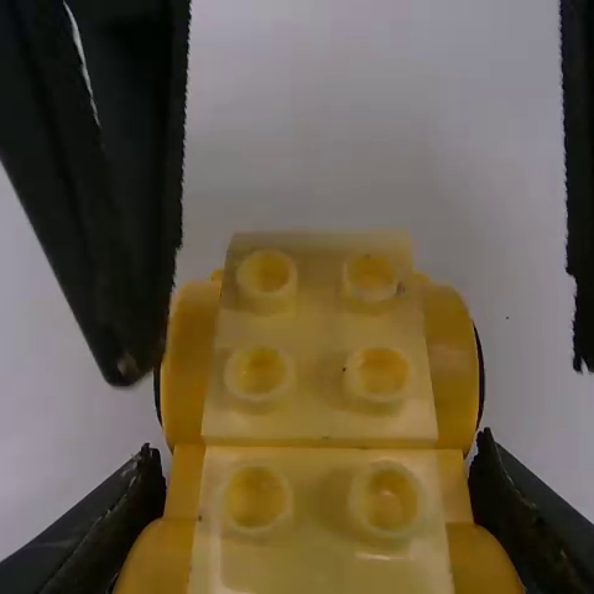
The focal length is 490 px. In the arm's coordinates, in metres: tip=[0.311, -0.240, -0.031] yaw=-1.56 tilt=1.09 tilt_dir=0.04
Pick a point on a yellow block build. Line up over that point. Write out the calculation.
Yellow block build: at (318, 359)
Going straight down, the gripper lands at: (303, 477)
Error right in the image ≈ 0.004 m
Error up in the image ≈ 0.007 m
Image right, in the arm's axes = (cos(yaw), sin(yaw)) = (cos(-1.56), sin(-1.56)) = (0.011, -1.000)
Image up, in the arm's axes = (-sin(yaw), cos(yaw)) = (1.000, 0.011)
Move = error right · image right + error up · image up = 0.004 · (0.011, -1.000) + 0.007 · (1.000, 0.011) = (0.007, -0.004) m
Target = tip + move = (0.311, -0.240) + (0.007, -0.004) = (0.318, -0.244) m
Length of the move = √(0.007² + (-0.004)²) = 0.008 m
Lined up before moving (within 0.02 m)? 0.008 < 0.02, so yes
